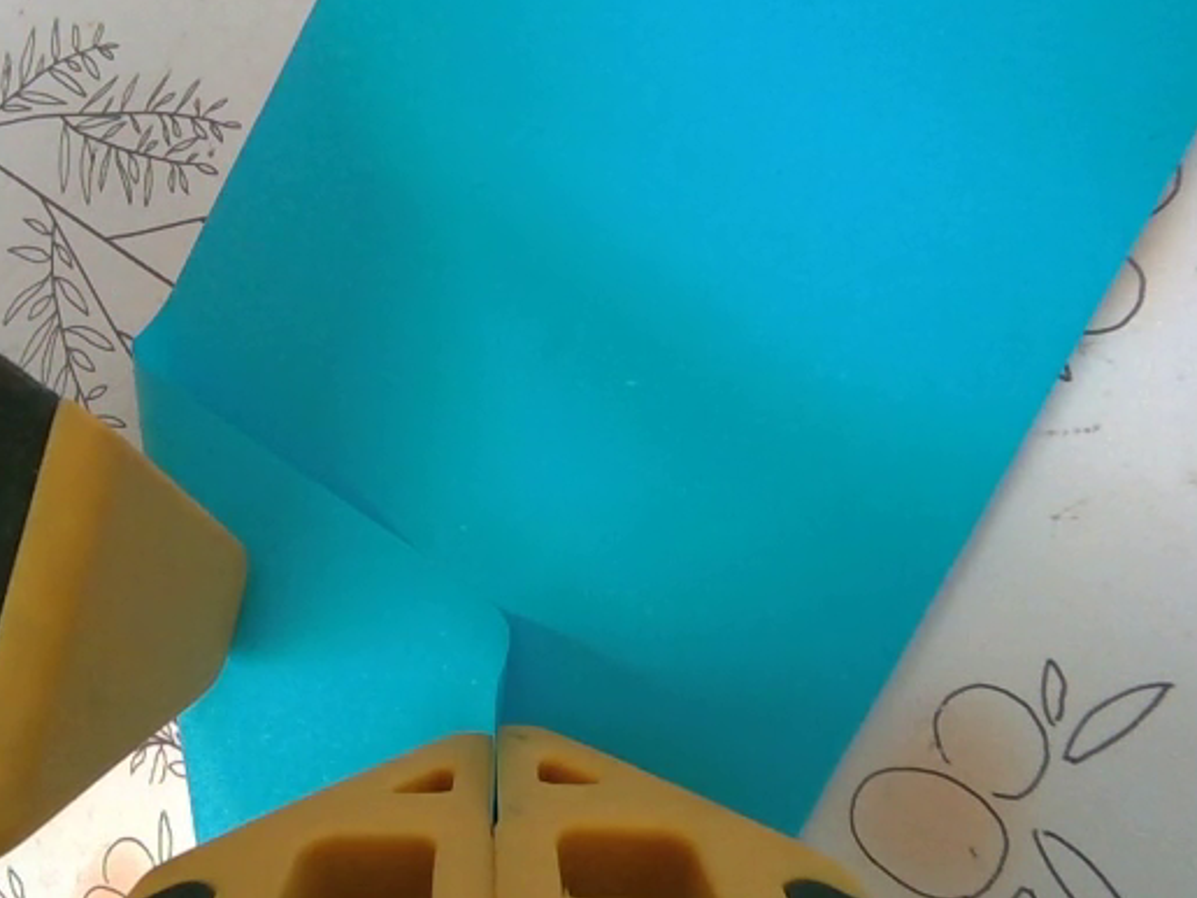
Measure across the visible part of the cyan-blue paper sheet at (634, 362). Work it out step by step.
Physical size ≈ 10.6 cm
Endpoints: (138, 362), (1061, 362)
Size in the image = 1061 - 138 = 923 px
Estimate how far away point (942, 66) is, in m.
0.088
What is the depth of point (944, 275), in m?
0.086
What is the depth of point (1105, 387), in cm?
8.1
